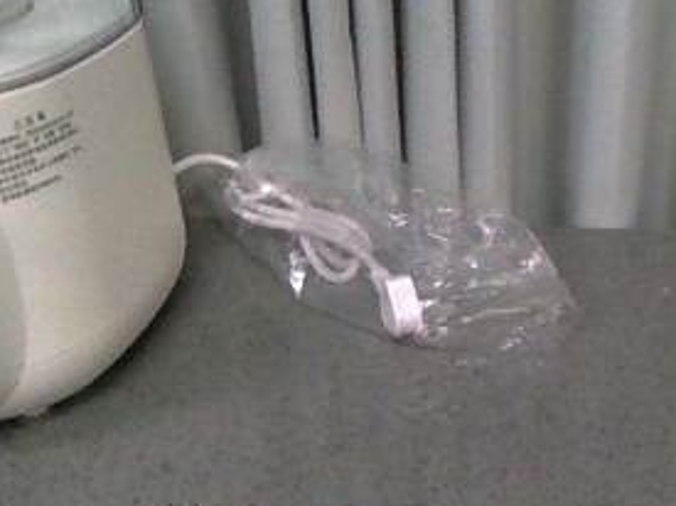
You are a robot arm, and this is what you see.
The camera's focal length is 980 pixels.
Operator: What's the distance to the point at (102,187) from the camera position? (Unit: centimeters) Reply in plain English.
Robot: Depth: 47.5 cm.
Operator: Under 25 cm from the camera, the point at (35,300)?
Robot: no
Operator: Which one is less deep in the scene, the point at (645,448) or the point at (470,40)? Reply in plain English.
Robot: The nearer one is the point at (645,448).
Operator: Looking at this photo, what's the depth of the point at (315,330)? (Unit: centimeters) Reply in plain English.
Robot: Approximately 55.6 cm.
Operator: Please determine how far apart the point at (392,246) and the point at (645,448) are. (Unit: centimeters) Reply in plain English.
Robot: About 19.9 cm.
